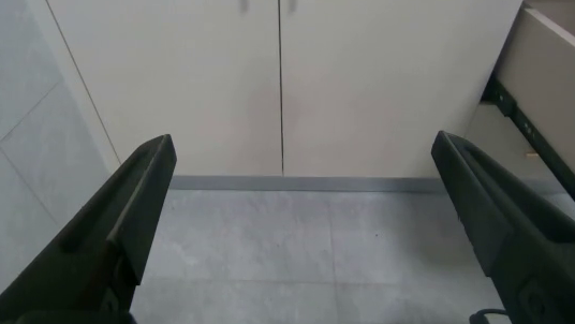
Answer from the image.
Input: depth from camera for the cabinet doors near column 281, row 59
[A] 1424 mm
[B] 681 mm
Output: [B] 681 mm
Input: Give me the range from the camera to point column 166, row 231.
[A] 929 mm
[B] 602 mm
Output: [A] 929 mm
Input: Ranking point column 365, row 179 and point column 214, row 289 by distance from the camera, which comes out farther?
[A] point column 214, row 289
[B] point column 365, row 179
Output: [B] point column 365, row 179
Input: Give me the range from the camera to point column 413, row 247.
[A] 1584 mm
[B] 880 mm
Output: [B] 880 mm
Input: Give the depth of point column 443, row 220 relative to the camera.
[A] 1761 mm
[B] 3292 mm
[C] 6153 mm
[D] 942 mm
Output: [D] 942 mm
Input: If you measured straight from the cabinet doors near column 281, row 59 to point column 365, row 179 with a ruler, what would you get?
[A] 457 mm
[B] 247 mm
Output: [A] 457 mm
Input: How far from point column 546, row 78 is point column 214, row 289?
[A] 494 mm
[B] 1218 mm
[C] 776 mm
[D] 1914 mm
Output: [C] 776 mm
